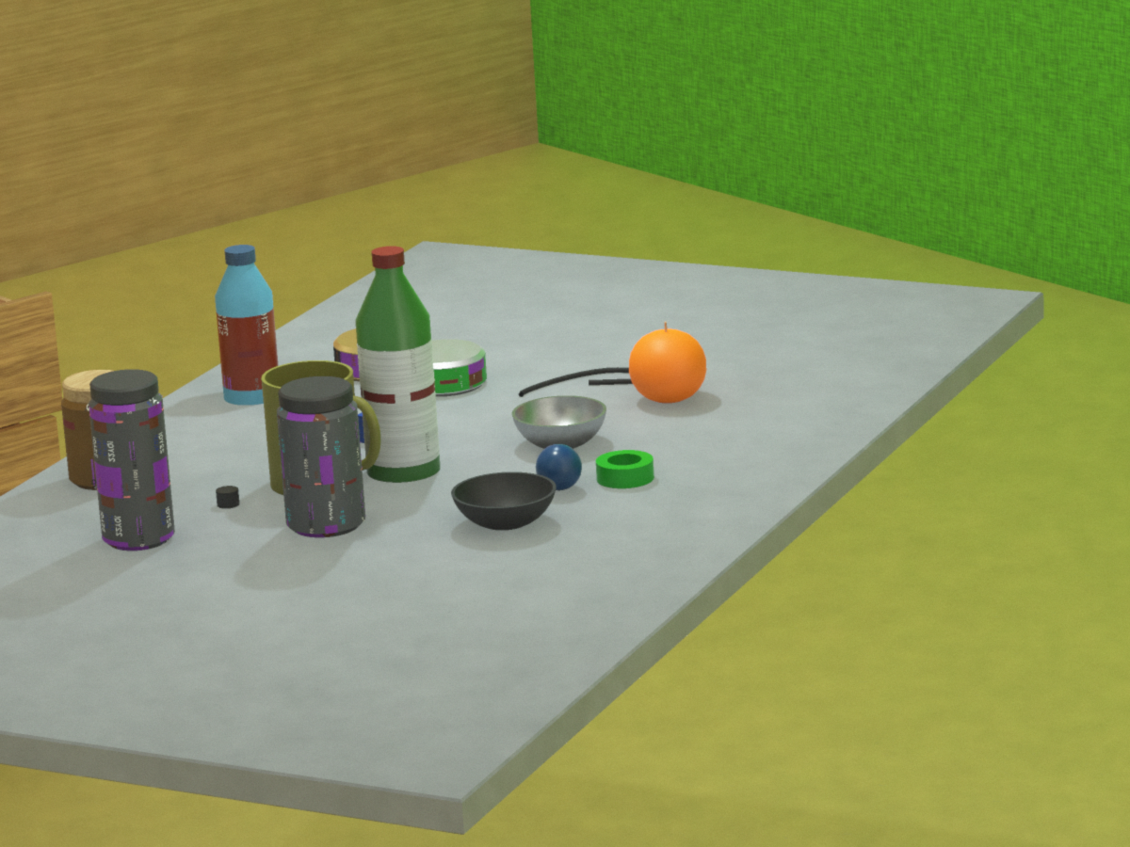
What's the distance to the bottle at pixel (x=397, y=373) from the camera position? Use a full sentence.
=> In this image, the depth of the bottle at pixel (x=397, y=373) is roughly 3.72 metres.
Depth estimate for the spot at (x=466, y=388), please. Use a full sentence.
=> The range from the camera to the spot at (x=466, y=388) is 3.98 metres.
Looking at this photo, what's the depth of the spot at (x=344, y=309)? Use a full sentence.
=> Looking through the camera, the spot at (x=344, y=309) is about 4.28 metres away.
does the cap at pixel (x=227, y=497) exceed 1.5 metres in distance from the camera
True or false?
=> true
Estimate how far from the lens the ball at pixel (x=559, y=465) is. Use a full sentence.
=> The ball at pixel (x=559, y=465) has a depth from the camera of 3.68 metres.
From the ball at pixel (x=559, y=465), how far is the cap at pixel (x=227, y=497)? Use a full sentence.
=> In the real scene, the ball at pixel (x=559, y=465) and the cap at pixel (x=227, y=497) are separated by 0.31 metres, point to point.
